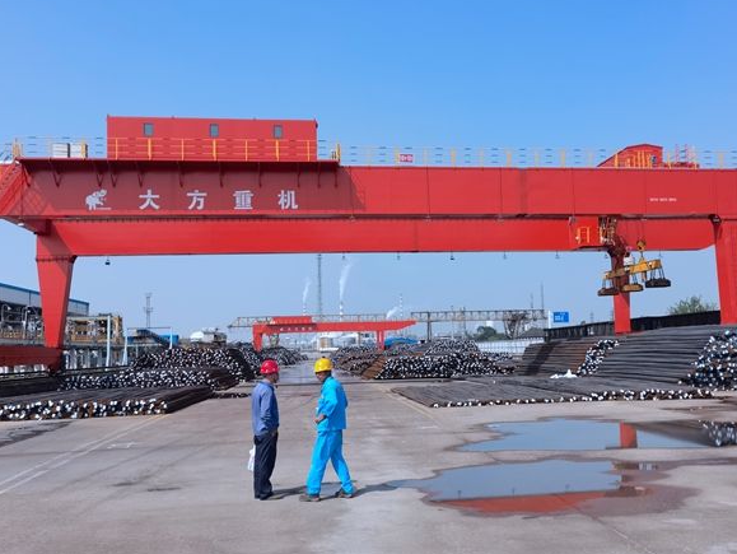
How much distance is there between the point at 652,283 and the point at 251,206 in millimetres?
14377

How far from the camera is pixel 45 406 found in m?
17.2

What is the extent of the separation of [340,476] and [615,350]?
1900 centimetres

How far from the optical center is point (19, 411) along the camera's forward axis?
16859mm

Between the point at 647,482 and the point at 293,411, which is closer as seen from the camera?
the point at 647,482

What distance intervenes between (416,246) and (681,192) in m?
9.23

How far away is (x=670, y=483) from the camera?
6754mm

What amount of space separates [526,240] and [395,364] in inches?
497

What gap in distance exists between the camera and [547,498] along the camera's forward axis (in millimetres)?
6341

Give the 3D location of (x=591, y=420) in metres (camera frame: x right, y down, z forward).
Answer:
(4.30, 2.78, 12.56)

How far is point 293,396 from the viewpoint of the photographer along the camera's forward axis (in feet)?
76.9

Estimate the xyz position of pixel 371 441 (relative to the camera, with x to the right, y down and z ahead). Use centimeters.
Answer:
(5, 275, 1119)

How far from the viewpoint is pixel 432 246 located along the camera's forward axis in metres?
24.0

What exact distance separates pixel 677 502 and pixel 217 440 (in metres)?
8.48

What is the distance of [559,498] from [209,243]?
18.9 metres

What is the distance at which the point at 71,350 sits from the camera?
198 feet

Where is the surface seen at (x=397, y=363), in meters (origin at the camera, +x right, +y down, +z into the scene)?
(1.53, 4.48, 34.49)

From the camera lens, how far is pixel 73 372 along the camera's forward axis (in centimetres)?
3339

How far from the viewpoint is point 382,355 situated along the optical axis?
4403 centimetres

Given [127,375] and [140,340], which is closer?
[127,375]

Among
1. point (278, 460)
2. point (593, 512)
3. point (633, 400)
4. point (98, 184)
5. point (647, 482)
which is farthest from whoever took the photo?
point (98, 184)

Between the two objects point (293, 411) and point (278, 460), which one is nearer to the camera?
point (278, 460)

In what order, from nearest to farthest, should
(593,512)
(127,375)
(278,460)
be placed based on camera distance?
(593,512) < (278,460) < (127,375)
